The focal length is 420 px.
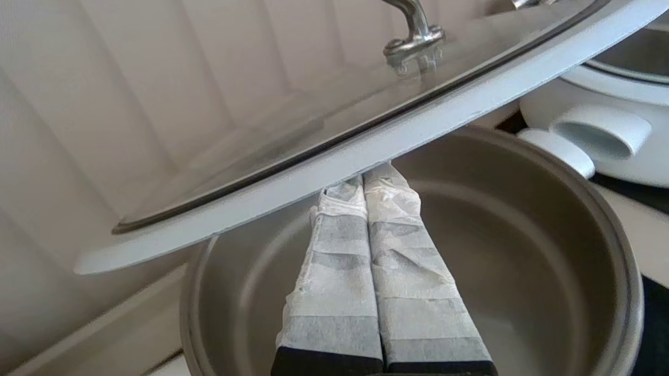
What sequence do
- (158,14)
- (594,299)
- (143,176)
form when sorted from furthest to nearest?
(143,176), (158,14), (594,299)

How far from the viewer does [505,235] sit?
0.39 meters

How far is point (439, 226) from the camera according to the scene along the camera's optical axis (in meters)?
0.42

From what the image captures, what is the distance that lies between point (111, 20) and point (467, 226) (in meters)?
0.37

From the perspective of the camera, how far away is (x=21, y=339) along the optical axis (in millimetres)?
407

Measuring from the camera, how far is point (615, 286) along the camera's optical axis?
0.25 meters

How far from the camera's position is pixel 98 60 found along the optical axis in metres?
0.34

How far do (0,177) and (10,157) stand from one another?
0.02 m

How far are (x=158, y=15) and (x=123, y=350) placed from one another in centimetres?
32.2

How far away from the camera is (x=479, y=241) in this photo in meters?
0.40

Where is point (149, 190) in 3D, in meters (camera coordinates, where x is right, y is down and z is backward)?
(-0.187, 0.002, -0.415)

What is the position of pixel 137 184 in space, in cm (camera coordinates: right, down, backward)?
(-19.5, -0.4, -40.5)

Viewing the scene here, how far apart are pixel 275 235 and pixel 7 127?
0.24 metres

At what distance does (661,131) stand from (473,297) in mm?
220

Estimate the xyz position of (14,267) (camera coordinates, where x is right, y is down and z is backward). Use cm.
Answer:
(-29.7, 7.4, -37.2)

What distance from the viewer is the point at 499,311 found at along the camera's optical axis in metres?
0.36

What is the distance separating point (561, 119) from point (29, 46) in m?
0.46

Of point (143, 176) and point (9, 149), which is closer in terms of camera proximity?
point (9, 149)

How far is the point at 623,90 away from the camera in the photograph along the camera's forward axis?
37.1cm

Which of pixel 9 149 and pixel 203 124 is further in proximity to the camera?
pixel 203 124

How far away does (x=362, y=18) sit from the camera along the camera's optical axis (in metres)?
0.46

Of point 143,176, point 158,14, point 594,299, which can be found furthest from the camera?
point 143,176

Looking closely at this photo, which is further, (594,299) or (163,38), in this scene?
(163,38)
